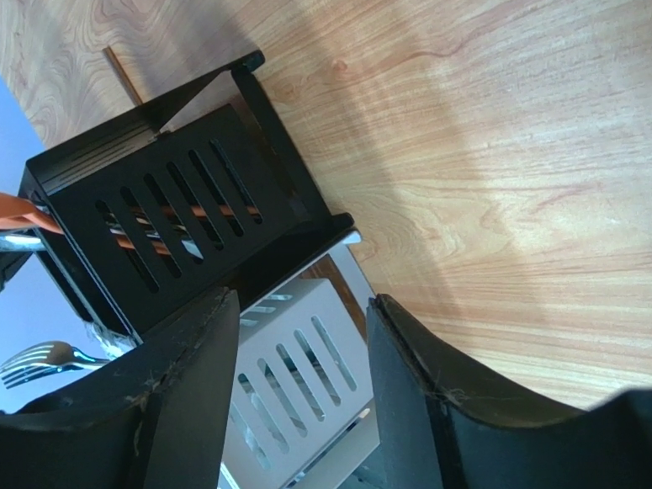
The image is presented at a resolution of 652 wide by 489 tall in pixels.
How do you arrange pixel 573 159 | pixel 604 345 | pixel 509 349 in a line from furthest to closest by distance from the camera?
pixel 509 349 > pixel 604 345 > pixel 573 159

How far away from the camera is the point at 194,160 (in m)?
0.274

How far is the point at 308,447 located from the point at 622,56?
234 millimetres

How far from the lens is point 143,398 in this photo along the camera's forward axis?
0.072 metres

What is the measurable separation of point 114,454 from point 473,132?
0.618 feet

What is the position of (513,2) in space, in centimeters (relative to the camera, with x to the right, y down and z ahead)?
(6.0, -7.7, 17.4)

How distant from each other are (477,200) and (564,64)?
0.233 ft

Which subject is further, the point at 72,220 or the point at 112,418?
the point at 72,220

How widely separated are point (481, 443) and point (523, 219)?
0.182 m

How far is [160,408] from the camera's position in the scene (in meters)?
0.072

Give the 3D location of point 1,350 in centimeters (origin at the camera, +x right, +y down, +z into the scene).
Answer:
(-50.7, 16.6, 82.4)

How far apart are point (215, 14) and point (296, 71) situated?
0.065 metres

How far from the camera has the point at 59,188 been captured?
228 mm

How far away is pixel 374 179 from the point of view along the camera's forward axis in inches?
10.75

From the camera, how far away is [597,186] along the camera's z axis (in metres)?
0.189

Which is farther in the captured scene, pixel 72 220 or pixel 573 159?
pixel 72 220

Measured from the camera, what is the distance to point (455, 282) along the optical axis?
271mm

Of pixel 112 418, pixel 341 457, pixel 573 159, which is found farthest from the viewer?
pixel 341 457

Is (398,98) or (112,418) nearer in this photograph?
(112,418)

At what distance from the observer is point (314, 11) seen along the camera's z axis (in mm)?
239

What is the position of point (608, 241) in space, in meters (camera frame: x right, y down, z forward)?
(0.101, -0.001, 0.197)

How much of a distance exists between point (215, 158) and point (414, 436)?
0.218 metres

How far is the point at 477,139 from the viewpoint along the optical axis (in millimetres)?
214
